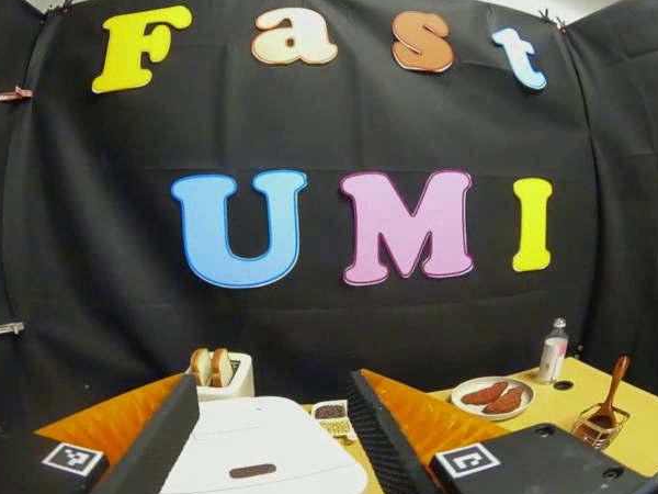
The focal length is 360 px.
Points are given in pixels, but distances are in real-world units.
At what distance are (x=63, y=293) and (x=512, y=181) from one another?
4.091 ft

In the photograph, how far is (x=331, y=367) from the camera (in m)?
0.850

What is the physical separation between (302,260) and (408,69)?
0.657 metres

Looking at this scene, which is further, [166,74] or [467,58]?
[467,58]

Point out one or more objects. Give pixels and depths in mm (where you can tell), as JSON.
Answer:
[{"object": "rice cooker", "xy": [260, 492]}, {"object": "chopstick holder", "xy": [596, 429]}, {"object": "small dish", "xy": [328, 413], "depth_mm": 734}, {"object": "small bottle", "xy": [553, 352]}, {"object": "yellow table", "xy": [646, 435]}]

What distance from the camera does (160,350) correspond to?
78.0 cm

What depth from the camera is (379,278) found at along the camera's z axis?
2.825ft

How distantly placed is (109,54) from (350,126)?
2.349 ft

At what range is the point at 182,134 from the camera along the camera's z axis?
0.755 metres

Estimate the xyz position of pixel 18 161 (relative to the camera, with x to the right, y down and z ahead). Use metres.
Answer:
(-0.821, -0.244, 0.635)

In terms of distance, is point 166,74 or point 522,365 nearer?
point 166,74

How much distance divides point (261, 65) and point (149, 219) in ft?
1.762

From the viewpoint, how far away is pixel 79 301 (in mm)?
731

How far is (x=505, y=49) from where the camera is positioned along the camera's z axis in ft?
2.720

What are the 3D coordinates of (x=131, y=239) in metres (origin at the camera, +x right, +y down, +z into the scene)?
(-0.476, -0.012, 0.752)

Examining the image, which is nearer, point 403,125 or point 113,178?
point 113,178

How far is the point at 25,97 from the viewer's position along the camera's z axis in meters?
0.622

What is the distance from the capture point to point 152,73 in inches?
28.49
